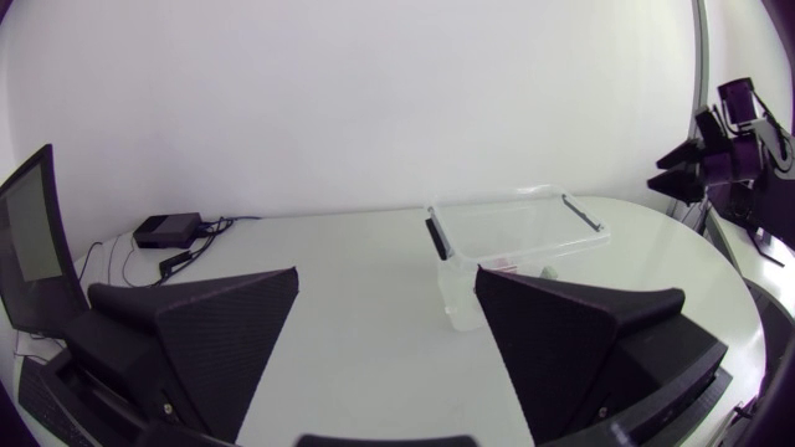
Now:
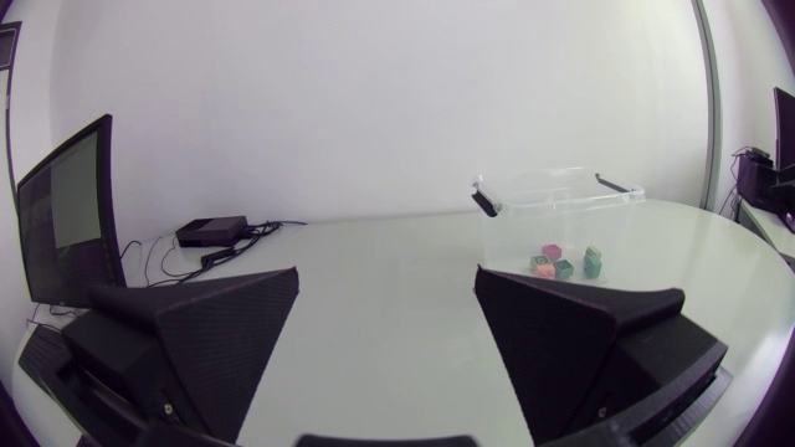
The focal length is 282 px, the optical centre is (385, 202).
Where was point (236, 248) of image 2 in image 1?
[192, 251]
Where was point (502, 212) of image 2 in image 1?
[453, 259]
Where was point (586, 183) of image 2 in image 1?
[551, 202]
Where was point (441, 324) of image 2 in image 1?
[391, 351]
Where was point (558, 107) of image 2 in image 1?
[528, 103]
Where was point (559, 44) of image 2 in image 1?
[538, 36]
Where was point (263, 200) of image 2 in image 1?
[215, 195]
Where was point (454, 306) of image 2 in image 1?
[404, 329]
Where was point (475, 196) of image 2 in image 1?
[428, 222]
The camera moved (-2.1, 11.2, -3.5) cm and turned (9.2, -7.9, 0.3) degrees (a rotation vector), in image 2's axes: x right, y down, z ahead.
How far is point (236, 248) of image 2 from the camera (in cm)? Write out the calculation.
Match in image 1: (192, 251)
Lens distortion: too large to triangulate
Estimated depth ≈ 70.8 cm
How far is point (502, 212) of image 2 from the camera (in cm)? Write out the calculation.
Match in image 1: (453, 259)
Lens distortion: small
With the camera's turn undone = (453, 259) rotated by (-9.2, 7.9, -0.3) degrees = (501, 312)
Parallax in y = 312 - 212 = 100 px
Pixels from centre = 312 - 202 = 110 px
Depth = (focal length * move down - pixels from centre * move ahead) / parallax = (282 * 11.2 - 110 * (-3.5)) / 100 = (3158.4 - (-385)) / 100 = 3543.4 / 100 = 35.4 cm
